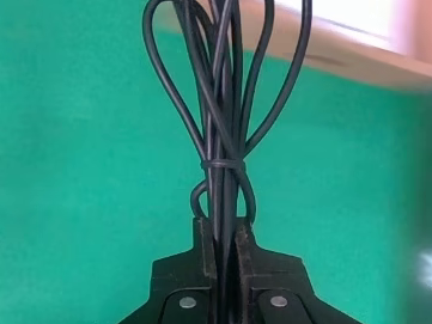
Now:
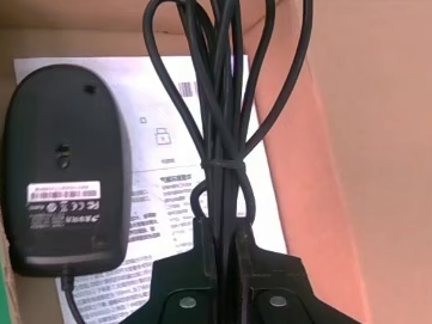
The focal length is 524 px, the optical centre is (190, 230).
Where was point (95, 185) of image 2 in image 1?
out of view
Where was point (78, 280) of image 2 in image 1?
out of view
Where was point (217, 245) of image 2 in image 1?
on the gripper
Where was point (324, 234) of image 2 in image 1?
out of view
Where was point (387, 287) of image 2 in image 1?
out of view
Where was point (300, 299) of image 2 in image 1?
on the gripper
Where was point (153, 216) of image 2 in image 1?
out of view
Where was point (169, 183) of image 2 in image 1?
out of view
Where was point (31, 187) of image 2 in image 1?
out of view
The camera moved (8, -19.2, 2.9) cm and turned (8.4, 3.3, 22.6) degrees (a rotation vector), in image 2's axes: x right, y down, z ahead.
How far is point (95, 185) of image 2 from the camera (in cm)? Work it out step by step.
Match in image 1: out of view, so can't triangulate
Depth: about 25.5 cm
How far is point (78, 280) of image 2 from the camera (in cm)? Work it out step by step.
Match in image 1: out of view, so can't triangulate
Depth: about 27.4 cm
